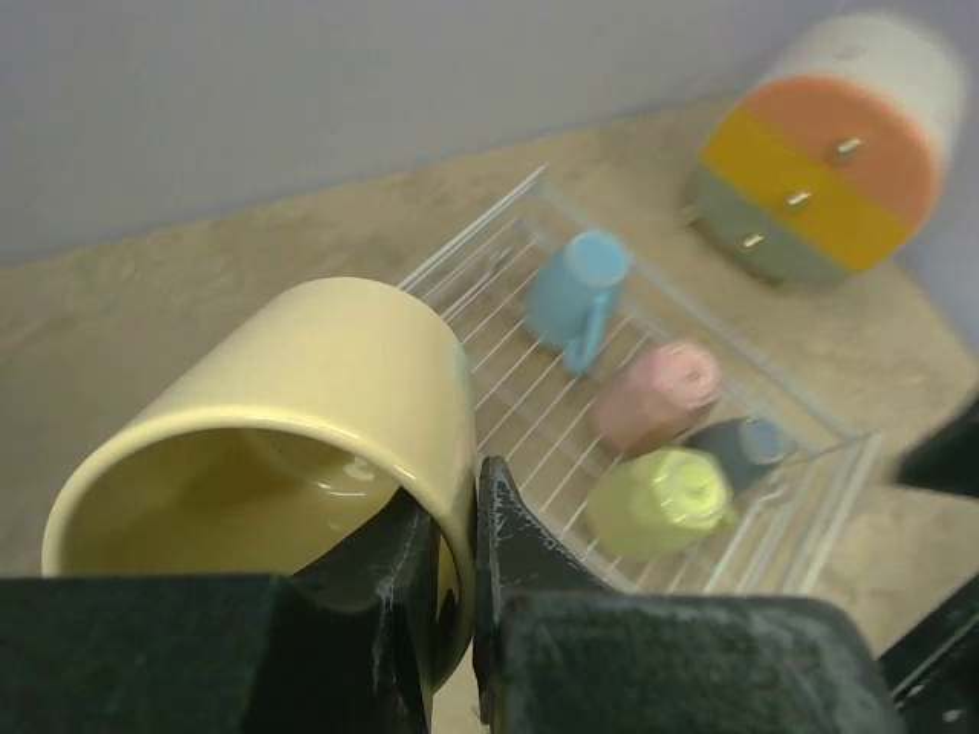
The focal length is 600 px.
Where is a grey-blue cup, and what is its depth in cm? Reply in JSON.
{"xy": [575, 291], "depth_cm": 52.1}
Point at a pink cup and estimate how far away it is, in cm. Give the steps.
Position in the image: (667, 389)
Edge pixels: (632, 361), (680, 433)
Span in the image = √((680 - 632)² + (433 - 361)²) = 87 px
True span ≈ 7.4 cm
Distance from the camera = focal length · true span / span in the image = 600 · 7.4 / 87 = 51.0 cm
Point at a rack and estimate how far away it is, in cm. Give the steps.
Position in the image: (531, 405)
Edge pixels: (429, 258), (818, 570)
Span in the image = √((818 - 429)² + (570 - 258)²) = 499 px
True span ≈ 52.3 cm
Distance from the camera = focal length · true span / span in the image = 600 · 52.3 / 499 = 62.9 cm
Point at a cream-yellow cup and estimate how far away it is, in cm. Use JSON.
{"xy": [331, 404], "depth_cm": 10.7}
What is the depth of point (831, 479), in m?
0.664
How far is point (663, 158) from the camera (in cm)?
81.6
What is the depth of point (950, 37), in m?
0.734
